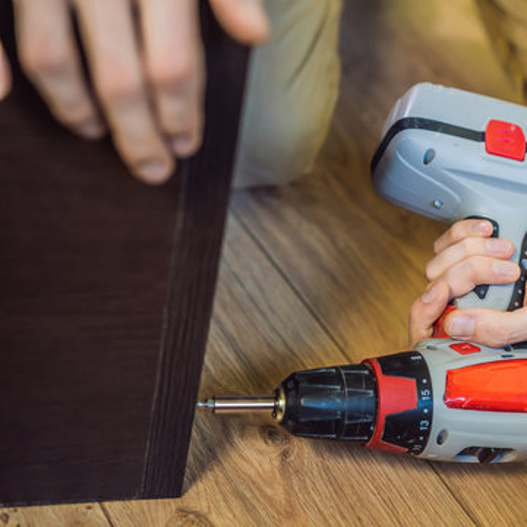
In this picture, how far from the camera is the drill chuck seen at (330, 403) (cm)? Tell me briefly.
71.3 centimeters, roughly.
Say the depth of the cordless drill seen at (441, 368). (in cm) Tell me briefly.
Approximately 74.0 centimeters.
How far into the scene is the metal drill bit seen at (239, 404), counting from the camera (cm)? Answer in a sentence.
Its depth is about 72.6 centimeters.
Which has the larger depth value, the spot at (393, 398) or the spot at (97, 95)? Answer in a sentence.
The spot at (393, 398) is the farther one.
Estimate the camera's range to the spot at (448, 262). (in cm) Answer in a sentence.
It's roughly 81.3 centimeters from the lens.
